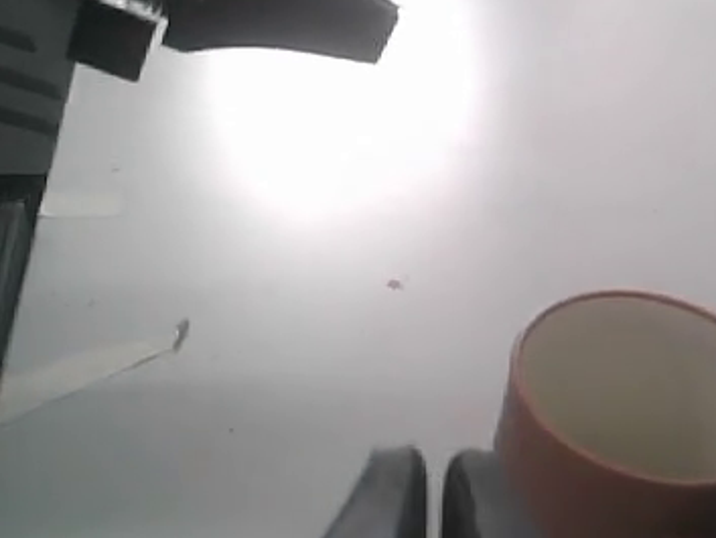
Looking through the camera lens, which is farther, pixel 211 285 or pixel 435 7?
pixel 435 7

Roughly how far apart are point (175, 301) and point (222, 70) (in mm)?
249

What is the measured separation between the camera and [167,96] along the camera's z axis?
2.088 ft

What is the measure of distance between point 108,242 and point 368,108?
0.200 meters

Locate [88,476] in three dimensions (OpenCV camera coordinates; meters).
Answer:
(-0.099, 0.076, 0.381)

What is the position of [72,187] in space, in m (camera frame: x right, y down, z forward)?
(-0.151, -0.043, 0.546)

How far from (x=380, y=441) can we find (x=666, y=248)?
20.2cm

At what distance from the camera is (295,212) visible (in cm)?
53.0

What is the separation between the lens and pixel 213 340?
444 mm

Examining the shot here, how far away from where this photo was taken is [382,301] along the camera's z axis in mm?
467

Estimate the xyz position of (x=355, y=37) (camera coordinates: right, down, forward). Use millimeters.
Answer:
(-1, -82, 354)

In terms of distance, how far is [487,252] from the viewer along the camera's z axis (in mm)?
500

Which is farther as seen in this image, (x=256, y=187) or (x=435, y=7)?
(x=435, y=7)

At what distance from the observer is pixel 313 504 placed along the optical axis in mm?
369

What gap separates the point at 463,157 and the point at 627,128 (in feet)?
0.370

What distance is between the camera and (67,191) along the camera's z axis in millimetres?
542

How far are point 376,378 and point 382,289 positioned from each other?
63 mm

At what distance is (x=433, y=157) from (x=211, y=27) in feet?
0.840

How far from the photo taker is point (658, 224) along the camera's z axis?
522mm

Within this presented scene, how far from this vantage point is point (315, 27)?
34.9 cm

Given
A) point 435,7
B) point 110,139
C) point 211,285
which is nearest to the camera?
point 211,285

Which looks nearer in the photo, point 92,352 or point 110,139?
point 92,352

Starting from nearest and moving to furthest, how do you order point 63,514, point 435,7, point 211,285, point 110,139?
point 63,514, point 211,285, point 110,139, point 435,7
